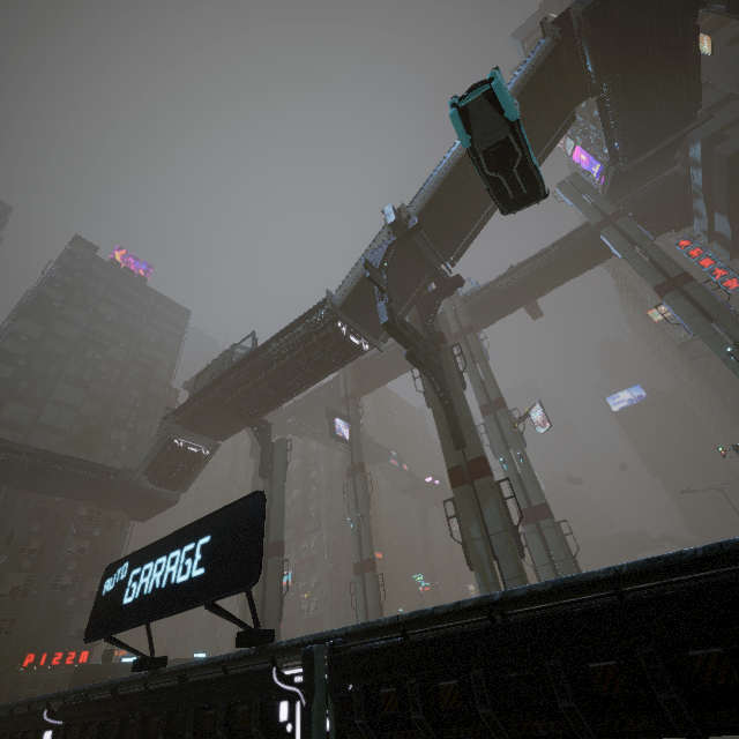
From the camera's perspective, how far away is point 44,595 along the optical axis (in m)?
31.3

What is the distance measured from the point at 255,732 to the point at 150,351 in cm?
5528

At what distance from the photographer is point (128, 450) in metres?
42.7

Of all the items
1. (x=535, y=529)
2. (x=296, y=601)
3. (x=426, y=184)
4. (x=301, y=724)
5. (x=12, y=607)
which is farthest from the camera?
(x=296, y=601)

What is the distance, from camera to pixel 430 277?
24.7 m

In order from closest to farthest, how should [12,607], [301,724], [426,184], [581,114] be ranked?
1. [301,724]
2. [426,184]
3. [12,607]
4. [581,114]

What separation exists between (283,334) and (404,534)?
67829mm

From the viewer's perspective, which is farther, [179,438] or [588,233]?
[588,233]

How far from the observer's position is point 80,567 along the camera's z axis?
3438 centimetres

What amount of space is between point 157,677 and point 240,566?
364 inches

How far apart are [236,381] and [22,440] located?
87.6 ft

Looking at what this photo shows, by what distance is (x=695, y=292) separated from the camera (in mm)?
25750

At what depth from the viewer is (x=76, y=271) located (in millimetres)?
48031

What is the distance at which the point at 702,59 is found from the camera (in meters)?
33.0

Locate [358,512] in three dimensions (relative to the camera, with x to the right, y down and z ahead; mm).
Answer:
(-1052, 13677, 35438)

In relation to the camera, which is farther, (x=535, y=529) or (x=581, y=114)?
(x=581, y=114)

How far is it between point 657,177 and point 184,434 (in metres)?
47.6

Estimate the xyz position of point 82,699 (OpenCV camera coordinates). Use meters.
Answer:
(-10.32, 11.86, 13.29)

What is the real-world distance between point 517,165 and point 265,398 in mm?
21735

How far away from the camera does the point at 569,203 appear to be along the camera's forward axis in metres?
36.5

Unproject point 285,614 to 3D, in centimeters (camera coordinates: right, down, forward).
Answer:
(-1364, 3999, 6022)

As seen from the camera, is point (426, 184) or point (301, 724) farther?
point (426, 184)

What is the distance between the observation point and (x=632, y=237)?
30.5m
